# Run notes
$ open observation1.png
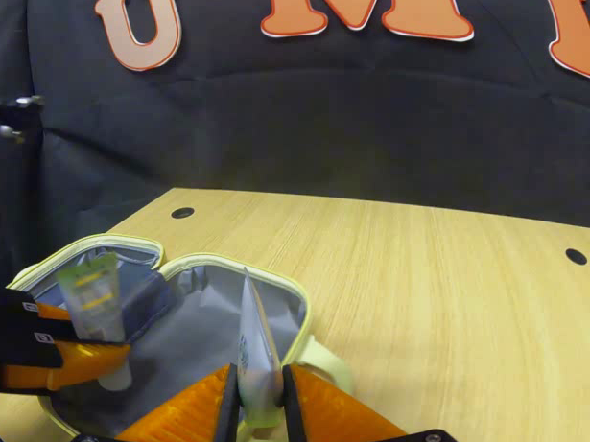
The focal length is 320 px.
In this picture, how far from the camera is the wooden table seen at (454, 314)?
about 35.4 centimetres
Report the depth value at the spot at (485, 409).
about 22.0 centimetres
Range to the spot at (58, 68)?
about 56.2 centimetres
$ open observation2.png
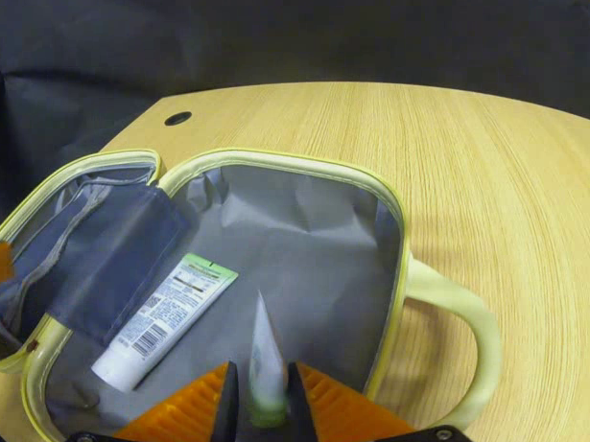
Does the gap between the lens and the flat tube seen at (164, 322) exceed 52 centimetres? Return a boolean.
false
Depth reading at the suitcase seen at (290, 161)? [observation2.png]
about 25.6 centimetres
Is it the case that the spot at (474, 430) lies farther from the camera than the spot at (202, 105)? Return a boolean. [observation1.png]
false
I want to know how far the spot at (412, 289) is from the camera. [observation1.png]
about 40.8 centimetres
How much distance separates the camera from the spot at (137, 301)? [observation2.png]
about 22.6 centimetres
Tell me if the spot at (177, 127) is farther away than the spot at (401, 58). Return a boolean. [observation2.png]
true
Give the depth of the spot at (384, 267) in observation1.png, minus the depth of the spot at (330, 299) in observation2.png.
23.1 centimetres
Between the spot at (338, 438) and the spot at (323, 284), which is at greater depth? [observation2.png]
the spot at (323, 284)
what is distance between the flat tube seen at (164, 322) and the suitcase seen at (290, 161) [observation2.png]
about 18.2 centimetres
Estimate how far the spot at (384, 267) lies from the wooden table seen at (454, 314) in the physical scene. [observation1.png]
about 14.2 centimetres
